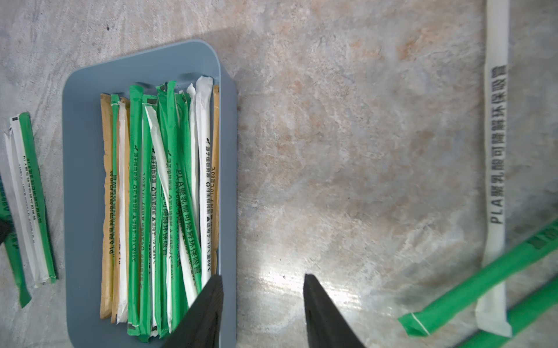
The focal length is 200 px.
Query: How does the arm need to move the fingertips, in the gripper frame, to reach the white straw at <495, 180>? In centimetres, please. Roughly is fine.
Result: right: 14 cm, up: 3 cm, forward: 5 cm
